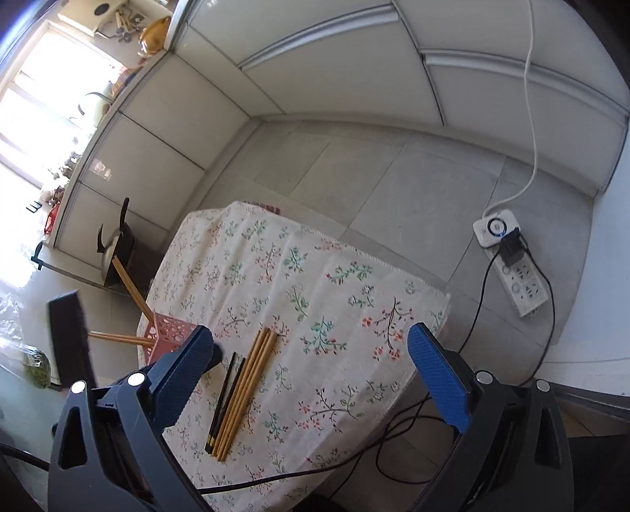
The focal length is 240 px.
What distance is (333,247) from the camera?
30.9 cm

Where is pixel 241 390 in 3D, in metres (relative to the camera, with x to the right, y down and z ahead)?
(-0.095, 0.178, 0.291)

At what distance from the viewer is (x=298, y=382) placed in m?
0.253

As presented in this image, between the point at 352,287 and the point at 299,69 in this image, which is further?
the point at 299,69

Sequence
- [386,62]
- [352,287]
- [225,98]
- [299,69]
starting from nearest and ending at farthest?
[352,287] < [386,62] < [299,69] < [225,98]

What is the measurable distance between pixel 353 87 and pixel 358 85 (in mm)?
24

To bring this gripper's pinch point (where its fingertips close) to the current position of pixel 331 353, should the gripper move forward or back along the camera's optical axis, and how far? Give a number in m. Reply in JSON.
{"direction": "forward", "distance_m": 0.115}

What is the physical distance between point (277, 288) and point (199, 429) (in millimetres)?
298

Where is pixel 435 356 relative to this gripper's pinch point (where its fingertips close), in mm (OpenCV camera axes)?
(49, 2, -47)

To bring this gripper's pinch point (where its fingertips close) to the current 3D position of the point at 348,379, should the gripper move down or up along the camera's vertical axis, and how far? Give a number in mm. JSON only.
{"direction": "down", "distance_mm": 83}

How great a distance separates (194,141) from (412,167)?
1.107m

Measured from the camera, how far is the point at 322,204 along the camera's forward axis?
28.46 inches

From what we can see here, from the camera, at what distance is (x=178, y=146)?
1.041 m

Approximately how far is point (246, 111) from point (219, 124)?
17.4 cm

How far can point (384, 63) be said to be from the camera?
0.390 metres

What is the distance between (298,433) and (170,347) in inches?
8.65

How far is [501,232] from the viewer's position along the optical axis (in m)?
0.354

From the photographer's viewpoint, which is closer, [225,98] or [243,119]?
[225,98]

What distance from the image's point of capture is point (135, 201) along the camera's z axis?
1.018m

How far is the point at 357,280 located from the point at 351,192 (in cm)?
47.4

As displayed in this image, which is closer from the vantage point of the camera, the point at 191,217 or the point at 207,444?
the point at 207,444

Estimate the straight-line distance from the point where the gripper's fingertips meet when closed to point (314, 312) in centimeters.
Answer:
15.1

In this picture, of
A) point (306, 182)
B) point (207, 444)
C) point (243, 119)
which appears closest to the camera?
point (207, 444)

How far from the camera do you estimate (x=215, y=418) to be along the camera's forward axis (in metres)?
0.300

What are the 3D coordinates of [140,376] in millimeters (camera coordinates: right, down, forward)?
(-61, 41, 63)

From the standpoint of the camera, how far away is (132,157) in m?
0.906

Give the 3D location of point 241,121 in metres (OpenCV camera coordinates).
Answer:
(-0.398, -0.801, 1.195)
